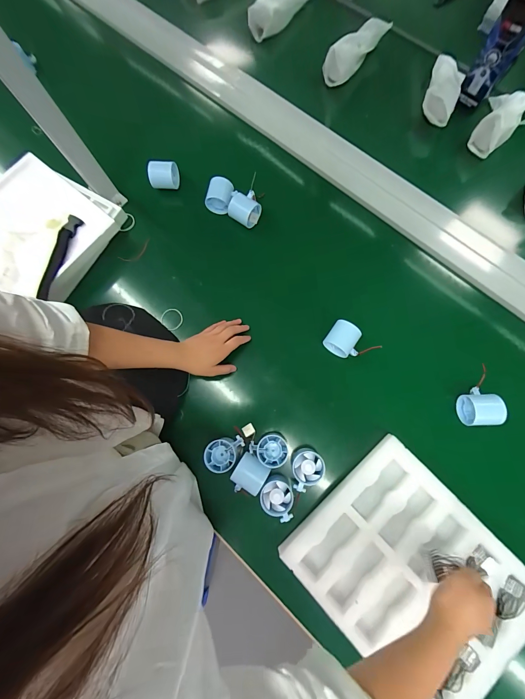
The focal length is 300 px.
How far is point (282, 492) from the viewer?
1.637 feet

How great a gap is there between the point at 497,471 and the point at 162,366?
1770 mm

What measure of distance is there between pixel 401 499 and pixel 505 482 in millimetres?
1408

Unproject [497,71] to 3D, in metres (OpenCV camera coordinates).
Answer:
(0.519, -0.616, 0.655)

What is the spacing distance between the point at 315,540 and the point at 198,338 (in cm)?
40.0

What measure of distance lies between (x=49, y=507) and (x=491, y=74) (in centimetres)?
108.0

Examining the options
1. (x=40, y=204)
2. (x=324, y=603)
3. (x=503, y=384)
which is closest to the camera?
(x=324, y=603)

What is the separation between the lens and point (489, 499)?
142.5cm

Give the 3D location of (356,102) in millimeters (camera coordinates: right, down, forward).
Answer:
(262, -688, 826)

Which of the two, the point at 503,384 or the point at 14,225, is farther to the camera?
the point at 503,384

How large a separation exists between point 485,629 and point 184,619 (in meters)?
0.359

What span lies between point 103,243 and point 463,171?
2.893ft

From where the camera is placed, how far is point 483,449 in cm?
153.7

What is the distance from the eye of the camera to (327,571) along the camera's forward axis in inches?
18.98

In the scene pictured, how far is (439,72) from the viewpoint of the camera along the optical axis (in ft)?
2.350

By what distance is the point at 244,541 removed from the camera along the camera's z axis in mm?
558

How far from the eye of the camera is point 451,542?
48.9 cm

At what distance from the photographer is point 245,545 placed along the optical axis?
1.826ft

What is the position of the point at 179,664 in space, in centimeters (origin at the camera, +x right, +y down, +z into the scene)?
(-5.6, 21.2, 19.9)

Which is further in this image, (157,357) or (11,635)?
(157,357)

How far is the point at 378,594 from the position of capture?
1.564 ft

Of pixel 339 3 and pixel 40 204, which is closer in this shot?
pixel 40 204

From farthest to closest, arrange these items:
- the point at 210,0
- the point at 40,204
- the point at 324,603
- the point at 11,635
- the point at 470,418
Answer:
the point at 210,0 → the point at 40,204 → the point at 470,418 → the point at 324,603 → the point at 11,635
